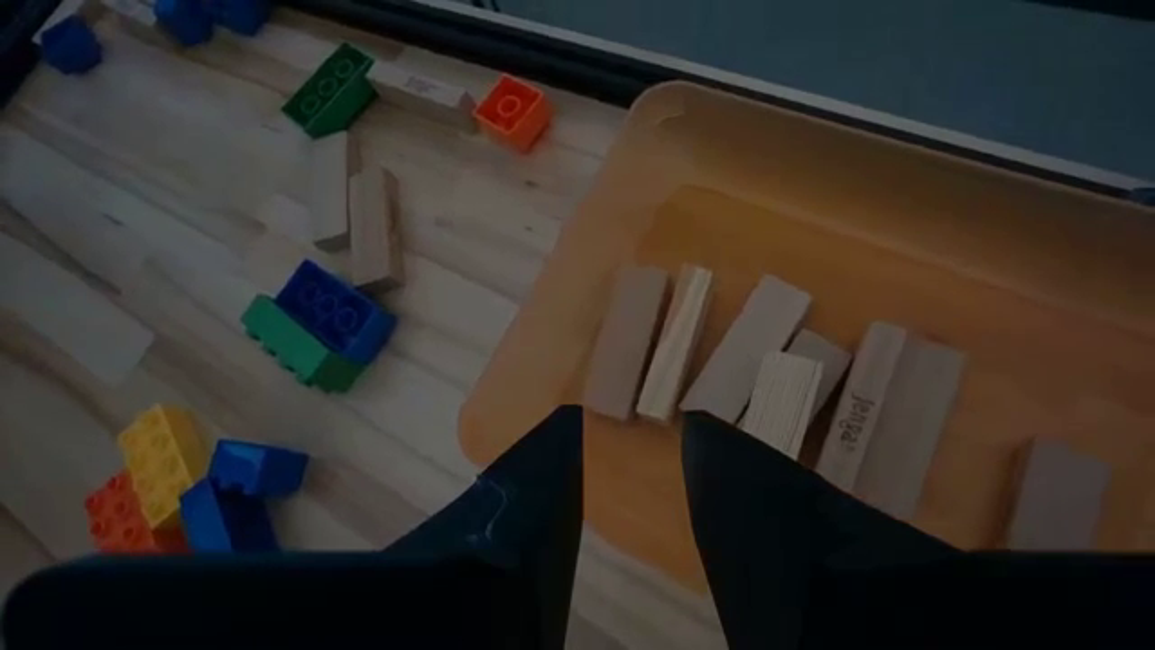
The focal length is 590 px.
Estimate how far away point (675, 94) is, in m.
0.257
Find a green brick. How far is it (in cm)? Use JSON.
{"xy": [322, 369], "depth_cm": 30.3}
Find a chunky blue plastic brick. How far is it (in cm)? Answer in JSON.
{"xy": [327, 306], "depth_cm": 32.0}
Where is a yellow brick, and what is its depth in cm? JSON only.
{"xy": [163, 445], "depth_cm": 32.2}
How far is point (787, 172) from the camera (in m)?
0.280
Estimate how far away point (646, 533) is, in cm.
26.6
